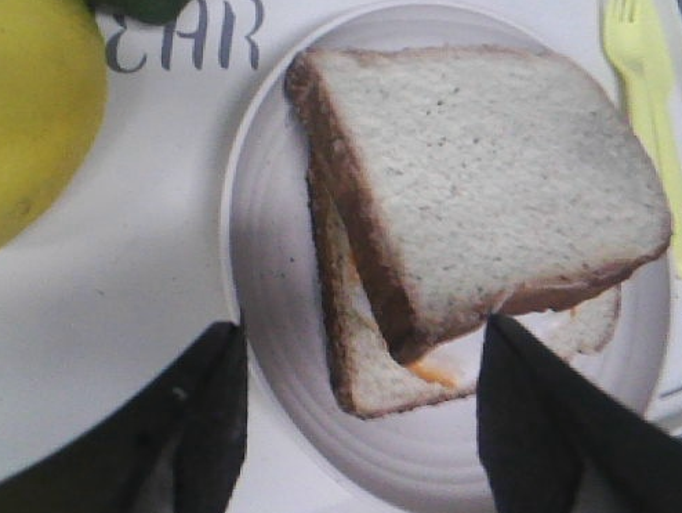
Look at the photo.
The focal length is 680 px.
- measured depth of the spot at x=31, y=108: 17 cm
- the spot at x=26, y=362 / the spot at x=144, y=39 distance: 12 cm
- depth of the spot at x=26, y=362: 21 cm
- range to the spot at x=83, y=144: 19 cm
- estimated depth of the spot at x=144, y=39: 24 cm
